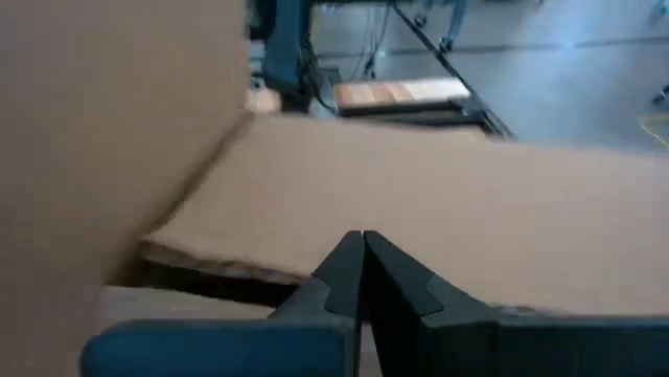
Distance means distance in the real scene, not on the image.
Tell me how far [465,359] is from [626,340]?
1.7 centimetres

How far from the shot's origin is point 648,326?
0.111 ft

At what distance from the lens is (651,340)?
0.03 meters

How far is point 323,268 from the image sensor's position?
0.08 meters

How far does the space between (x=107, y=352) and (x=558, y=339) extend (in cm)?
4.6

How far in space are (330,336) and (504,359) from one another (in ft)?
0.06

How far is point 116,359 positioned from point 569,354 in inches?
1.83

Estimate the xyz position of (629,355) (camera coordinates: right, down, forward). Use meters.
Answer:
(0.031, 0.017, 0.035)

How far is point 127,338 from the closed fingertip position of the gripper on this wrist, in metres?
0.08

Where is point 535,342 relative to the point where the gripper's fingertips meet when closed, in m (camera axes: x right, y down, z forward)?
(0.010, -0.003, -0.075)

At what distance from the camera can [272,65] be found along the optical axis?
583 millimetres

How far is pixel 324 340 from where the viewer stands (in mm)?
34

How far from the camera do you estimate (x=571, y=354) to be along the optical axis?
1.36 inches

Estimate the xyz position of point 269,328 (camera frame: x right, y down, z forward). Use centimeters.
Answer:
(-0.6, 1.4, 3.4)

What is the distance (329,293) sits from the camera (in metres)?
0.07

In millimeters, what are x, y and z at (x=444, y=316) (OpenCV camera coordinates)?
(19, 21, 57)

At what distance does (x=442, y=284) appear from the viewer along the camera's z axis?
7.0 cm

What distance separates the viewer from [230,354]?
3.4cm

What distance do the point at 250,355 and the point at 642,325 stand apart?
0.04 meters

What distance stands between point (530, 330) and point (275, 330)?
0.084 ft
